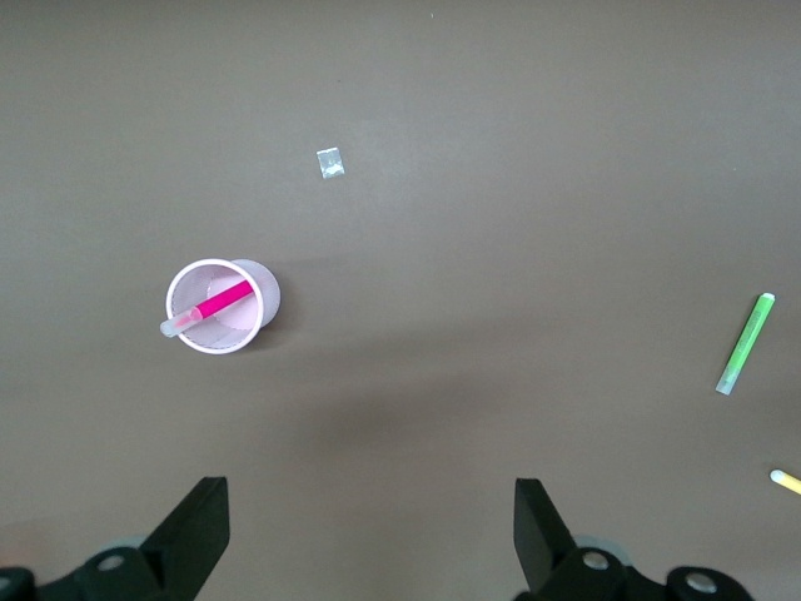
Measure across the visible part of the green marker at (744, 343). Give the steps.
Real size ≈ 13.0 cm
Opposite edges: (722, 392), (769, 293)
Size in the image = sqrt((769 - 722)^2 + (392 - 293)^2) = 110 px
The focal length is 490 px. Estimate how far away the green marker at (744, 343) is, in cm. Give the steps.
Distance from the camera = focal length * real size / size in the image = 490 * 13.0 / 110 = 57.9 cm
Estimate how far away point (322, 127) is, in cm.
52.4
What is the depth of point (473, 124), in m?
0.53
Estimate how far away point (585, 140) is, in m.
0.54
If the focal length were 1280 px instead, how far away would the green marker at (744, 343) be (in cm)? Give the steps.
Distance from the camera = focal length * real size / size in the image = 1280 * 13.0 / 110 = 151.3 cm
